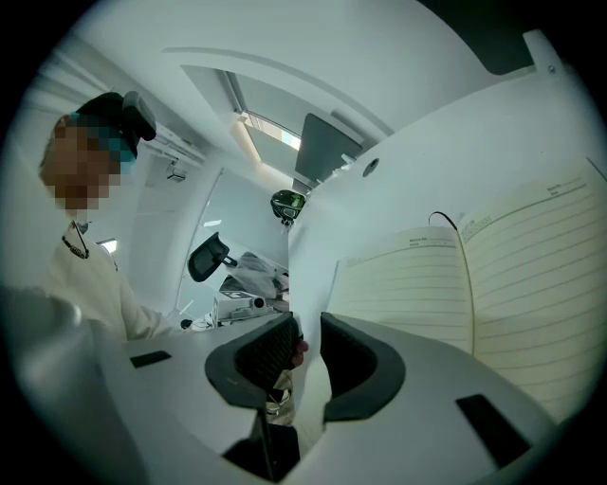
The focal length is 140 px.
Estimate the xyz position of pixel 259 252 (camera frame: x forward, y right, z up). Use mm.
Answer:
(2649, -859, -190)

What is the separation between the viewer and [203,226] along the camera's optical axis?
2.433 metres

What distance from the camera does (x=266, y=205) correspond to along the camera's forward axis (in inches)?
96.85

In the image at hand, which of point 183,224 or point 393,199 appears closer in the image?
point 393,199

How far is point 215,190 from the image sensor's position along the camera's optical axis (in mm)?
2323

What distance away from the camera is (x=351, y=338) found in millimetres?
70

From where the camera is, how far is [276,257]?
2700 mm

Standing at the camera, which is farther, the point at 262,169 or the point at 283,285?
the point at 262,169

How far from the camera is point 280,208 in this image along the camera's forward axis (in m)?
1.702

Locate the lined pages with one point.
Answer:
(512,276)

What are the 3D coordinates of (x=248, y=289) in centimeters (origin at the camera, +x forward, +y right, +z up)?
(74.5, -31.4, -26.2)

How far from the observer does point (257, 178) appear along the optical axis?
2330 mm

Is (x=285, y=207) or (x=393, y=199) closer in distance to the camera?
(x=393, y=199)

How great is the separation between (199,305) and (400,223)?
10.985 ft

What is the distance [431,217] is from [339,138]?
1.531 feet

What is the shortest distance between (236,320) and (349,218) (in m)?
0.327

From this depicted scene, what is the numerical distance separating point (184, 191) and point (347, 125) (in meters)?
3.163

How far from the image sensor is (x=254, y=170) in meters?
2.290
